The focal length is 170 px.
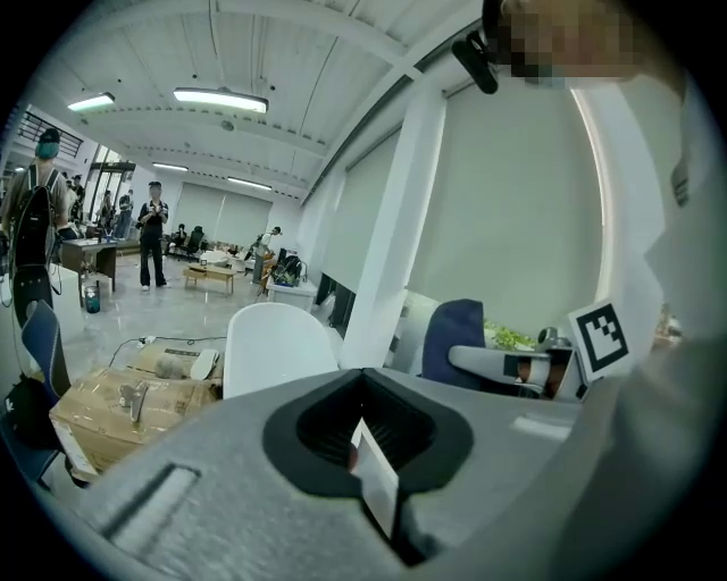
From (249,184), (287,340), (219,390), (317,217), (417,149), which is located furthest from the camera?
(249,184)

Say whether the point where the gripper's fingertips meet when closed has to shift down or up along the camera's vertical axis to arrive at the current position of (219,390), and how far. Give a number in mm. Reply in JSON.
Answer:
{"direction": "down", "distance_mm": 422}

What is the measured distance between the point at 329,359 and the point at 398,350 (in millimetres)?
538

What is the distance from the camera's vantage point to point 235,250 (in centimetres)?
430.4

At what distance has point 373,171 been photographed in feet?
5.200

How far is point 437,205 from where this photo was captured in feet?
2.685

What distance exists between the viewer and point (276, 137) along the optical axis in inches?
75.80

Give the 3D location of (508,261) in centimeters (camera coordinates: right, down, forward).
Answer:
(51.9, -9.6, 50.3)

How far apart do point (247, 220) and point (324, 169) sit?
3075 millimetres

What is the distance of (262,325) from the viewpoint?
1267 mm

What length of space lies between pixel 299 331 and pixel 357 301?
689mm

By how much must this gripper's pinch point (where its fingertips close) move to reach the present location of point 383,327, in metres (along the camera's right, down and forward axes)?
(0.104, 0.166, 0.830)

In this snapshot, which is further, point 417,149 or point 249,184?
point 249,184

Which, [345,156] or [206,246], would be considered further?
[206,246]

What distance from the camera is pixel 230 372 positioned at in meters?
0.663

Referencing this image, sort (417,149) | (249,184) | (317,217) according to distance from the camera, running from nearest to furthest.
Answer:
(417,149)
(317,217)
(249,184)

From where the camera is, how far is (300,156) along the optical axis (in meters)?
2.702

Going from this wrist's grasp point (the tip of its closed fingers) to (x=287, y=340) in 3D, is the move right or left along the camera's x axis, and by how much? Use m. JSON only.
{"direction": "left", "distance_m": 0.648}

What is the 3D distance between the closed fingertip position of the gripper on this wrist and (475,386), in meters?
0.123

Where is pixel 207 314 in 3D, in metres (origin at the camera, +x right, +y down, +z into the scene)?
(-2.280, 0.392, 1.983)

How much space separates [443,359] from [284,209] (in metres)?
5.275

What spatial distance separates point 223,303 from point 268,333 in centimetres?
201.0

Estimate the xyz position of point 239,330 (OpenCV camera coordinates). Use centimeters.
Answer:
(-87.1, 30.0, 103.2)

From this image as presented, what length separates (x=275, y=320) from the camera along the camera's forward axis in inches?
53.24

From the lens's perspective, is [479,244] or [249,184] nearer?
[479,244]

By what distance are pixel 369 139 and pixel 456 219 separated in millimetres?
1765

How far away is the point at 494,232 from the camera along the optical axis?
0.555 m
